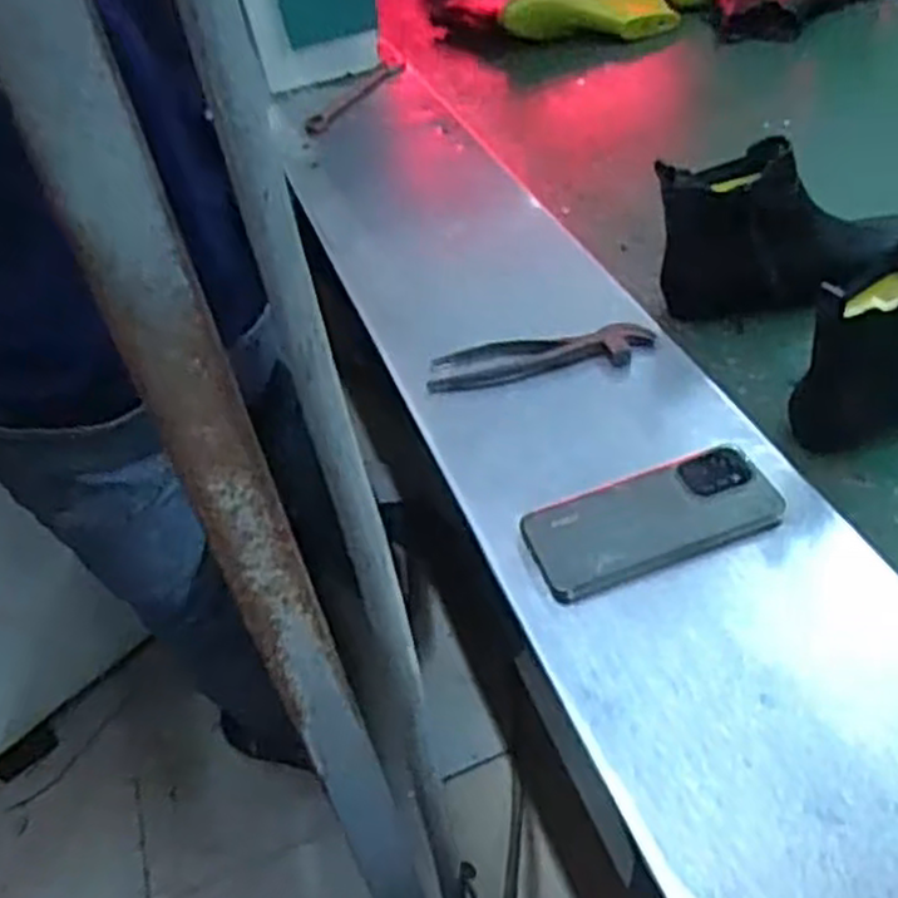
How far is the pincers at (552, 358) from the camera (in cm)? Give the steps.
Edge pixels: (429, 379), (655, 343)
True span across the line of sight ≈ 19.5 cm
Apparent span = sqrt((655 - 429)^2 + (379 - 343)^2) = 229 px
Focal length ≈ 950 px
Depth = focal length * true span / apparent span = 950 * 19.5 / 229 = 80.9 cm
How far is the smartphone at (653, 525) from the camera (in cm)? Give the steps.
Edge pixels: (537, 564), (768, 480)
True span across the line of sight ≈ 17.1 cm
Apparent span = sqrt((768 - 537)^2 + (564 - 480)^2) = 246 px
Depth = focal length * true span / apparent span = 950 * 17.1 / 246 = 66.0 cm
